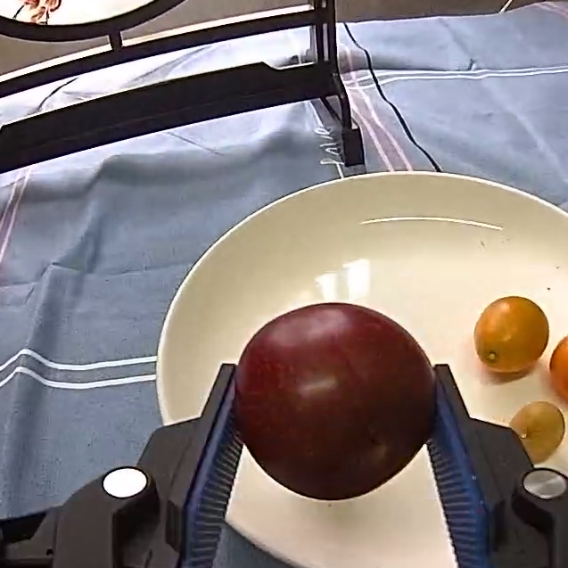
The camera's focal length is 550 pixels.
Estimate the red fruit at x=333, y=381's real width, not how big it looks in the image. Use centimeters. Just about 3.9cm.
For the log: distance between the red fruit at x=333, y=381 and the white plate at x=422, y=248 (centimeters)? About 24.9cm, straight-line.
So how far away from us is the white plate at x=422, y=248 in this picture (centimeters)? The white plate at x=422, y=248 sits about 33.8cm away.
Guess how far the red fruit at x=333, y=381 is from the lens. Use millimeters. The camera is 97mm from the red fruit at x=333, y=381.
